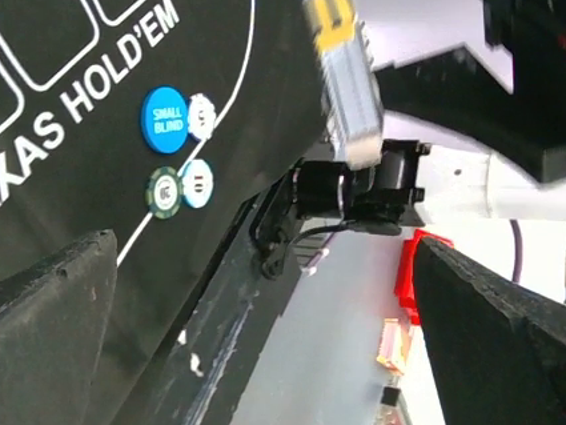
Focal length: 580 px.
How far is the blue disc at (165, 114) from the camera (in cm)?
44.8
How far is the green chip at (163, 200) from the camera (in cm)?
44.6
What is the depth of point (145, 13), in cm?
42.4
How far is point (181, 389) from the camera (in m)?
0.472
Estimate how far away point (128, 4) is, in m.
0.408
